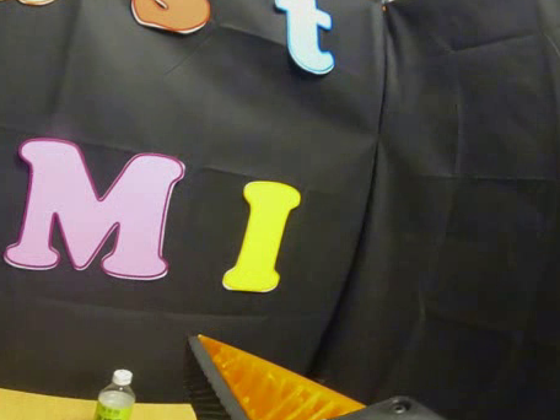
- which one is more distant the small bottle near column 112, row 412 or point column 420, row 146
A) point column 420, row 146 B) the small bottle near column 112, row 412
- A)
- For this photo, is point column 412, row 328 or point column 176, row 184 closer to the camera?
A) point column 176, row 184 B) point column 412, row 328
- A)
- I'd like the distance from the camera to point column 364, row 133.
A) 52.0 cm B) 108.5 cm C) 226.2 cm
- B)
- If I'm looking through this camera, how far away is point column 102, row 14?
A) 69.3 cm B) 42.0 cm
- A)
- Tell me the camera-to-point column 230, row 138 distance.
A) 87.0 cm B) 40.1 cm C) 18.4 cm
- A)
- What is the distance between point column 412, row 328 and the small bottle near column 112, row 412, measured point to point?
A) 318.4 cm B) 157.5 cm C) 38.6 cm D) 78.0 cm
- D)
